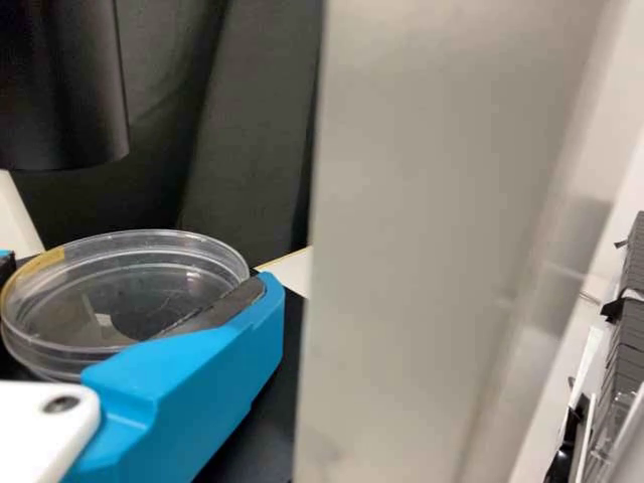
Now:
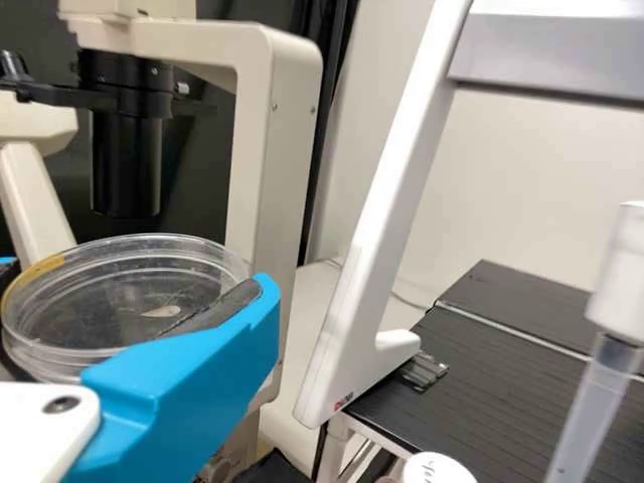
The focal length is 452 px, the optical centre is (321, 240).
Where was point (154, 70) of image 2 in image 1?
out of view
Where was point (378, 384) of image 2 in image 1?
out of view
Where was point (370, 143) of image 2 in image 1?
out of view
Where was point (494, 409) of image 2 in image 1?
out of view
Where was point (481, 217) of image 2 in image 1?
out of view
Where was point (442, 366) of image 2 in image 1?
out of view
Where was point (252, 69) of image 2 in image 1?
out of view
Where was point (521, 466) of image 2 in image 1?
out of view
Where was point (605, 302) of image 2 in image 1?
out of view
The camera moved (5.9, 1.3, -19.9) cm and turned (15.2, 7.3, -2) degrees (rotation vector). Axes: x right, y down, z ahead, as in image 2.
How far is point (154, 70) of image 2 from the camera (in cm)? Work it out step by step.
In image 1: out of view, so can't triangulate
Estimated depth: about 29.7 cm
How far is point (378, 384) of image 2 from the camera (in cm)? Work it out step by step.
In image 1: out of view, so can't triangulate
Estimated depth: about 35.1 cm
